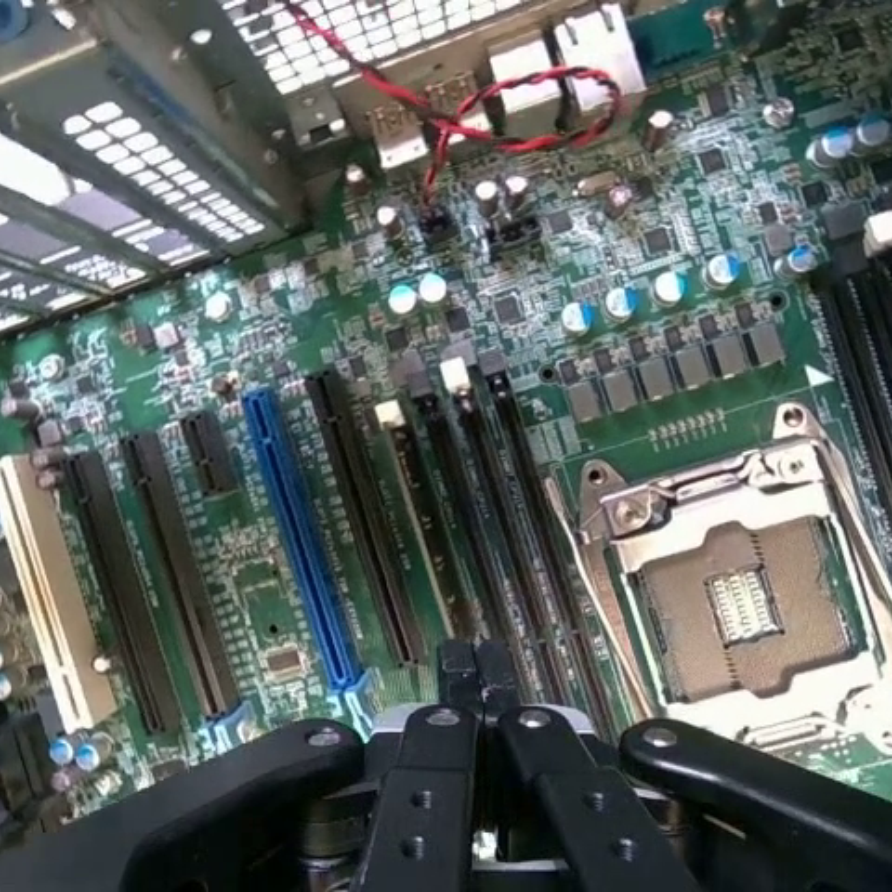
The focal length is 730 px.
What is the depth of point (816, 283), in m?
0.199
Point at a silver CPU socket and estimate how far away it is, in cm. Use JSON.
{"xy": [746, 601], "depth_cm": 20.7}
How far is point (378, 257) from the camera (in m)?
0.218
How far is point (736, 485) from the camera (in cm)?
20.0
